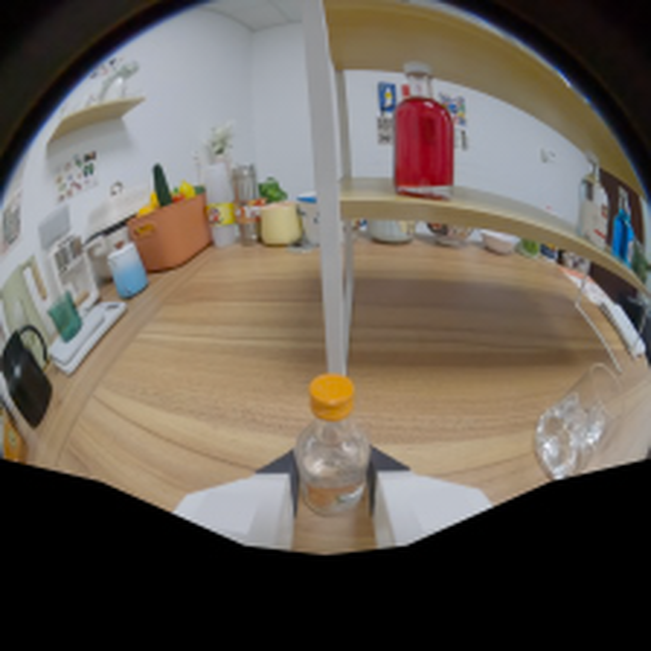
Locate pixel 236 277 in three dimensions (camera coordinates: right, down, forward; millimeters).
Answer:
(-158, -89, 429)

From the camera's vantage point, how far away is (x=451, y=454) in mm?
159

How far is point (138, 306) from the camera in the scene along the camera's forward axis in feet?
1.258

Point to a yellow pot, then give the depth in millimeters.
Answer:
(277,222), 510 millimeters

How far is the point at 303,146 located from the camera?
152.9cm

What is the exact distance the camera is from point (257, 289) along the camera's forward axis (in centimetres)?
38.6

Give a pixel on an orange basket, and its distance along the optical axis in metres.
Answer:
(172, 231), 0.453 metres

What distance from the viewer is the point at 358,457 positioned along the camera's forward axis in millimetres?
99

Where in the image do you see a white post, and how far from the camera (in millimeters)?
[332,219], 123 millimeters

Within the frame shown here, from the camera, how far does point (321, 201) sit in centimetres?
11.8

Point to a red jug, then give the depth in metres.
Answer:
(422, 143), 0.104 metres

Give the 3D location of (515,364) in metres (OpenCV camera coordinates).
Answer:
(0.212, 0.042, 0.222)

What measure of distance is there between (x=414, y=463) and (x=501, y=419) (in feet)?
0.307

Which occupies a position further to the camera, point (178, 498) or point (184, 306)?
point (184, 306)

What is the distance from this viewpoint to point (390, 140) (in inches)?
56.04

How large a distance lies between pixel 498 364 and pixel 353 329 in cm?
17.2

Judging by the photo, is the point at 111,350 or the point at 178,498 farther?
the point at 111,350

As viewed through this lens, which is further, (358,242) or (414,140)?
(358,242)

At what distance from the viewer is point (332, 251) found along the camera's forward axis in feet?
0.439

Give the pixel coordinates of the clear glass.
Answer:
(571,425)

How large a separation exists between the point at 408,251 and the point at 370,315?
0.254 m

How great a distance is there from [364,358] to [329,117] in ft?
0.697

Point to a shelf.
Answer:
(480, 204)
